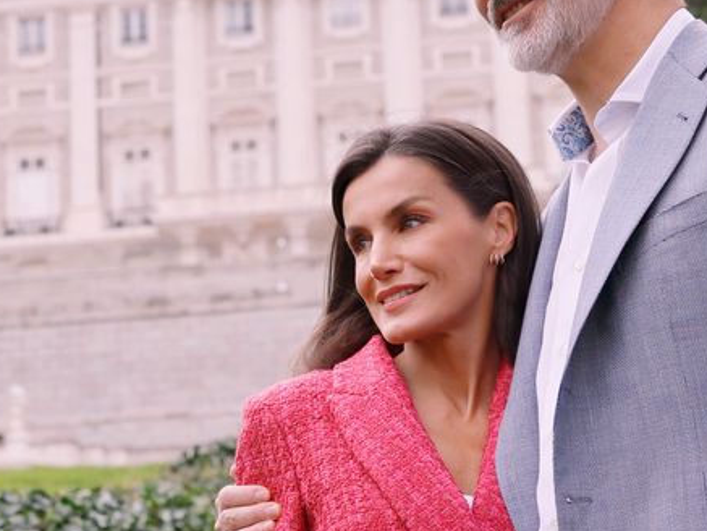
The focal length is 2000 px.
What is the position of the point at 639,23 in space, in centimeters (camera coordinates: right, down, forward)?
(38, -32, 265)

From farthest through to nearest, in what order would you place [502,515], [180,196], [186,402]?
[180,196], [186,402], [502,515]

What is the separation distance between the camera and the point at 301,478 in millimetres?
2640

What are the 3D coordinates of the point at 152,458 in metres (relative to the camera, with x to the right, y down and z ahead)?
(-2.84, 2.73, 28.20)

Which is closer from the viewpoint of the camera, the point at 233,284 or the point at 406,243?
the point at 406,243

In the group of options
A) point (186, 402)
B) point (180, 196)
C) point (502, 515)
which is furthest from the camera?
point (180, 196)

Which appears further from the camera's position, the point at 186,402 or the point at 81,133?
the point at 81,133

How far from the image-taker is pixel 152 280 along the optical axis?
38601mm

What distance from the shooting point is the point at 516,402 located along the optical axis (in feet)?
8.31

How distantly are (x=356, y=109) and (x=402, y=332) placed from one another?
52.4 m

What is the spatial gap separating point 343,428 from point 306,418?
0.06 metres

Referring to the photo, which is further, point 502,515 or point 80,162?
point 80,162

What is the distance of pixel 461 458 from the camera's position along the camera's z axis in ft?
8.83

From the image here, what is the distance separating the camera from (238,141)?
54990 millimetres

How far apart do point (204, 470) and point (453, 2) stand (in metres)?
43.8

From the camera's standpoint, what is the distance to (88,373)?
33.0m

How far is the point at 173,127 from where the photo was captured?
5514 cm

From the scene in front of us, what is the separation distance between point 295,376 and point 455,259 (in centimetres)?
34

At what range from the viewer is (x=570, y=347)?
2385 millimetres

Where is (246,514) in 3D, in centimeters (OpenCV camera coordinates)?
(-14, 33, 264)

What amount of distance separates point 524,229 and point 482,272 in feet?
0.37

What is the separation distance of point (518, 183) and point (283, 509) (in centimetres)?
60

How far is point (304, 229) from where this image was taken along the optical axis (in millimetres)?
50579
